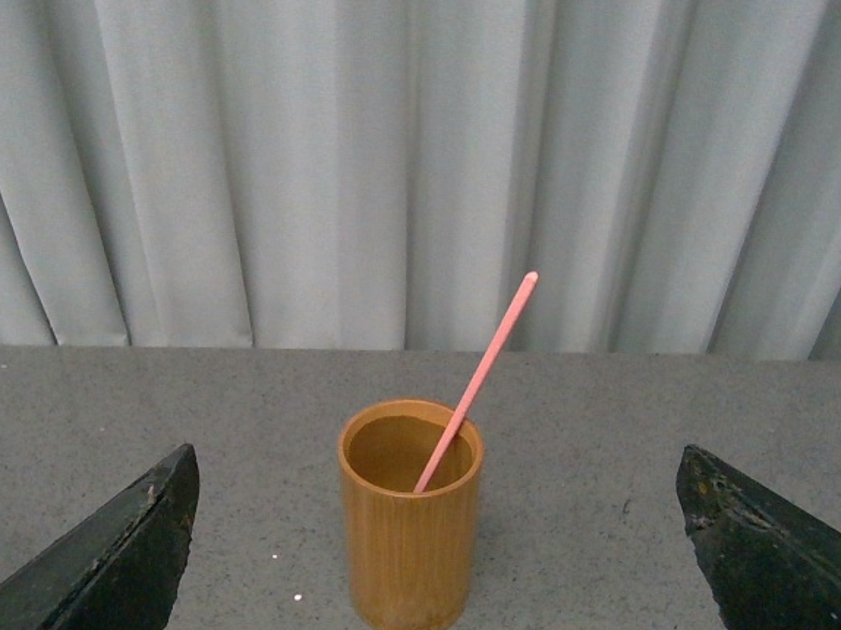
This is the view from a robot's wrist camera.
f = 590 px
Question: I'm the arm. In my wrist camera, how far is the holder seen at (410, 534) above or below where I'm pointing?
Answer: 18.2 cm down

Question: How far should I advance the hand so its fingertips are level with the holder seen at (410, 534)?
Answer: 14.0 cm

